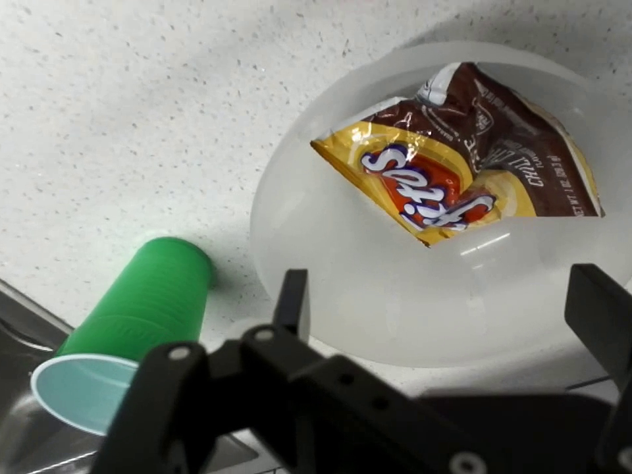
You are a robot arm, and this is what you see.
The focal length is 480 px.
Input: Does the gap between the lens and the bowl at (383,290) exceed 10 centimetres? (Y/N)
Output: Y
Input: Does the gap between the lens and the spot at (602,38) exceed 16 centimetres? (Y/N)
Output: Y
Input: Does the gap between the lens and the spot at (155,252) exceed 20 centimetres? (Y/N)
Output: Y
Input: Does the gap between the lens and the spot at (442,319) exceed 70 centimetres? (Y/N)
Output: N
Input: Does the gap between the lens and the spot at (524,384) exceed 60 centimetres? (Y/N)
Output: N
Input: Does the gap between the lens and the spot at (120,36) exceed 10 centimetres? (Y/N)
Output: Y
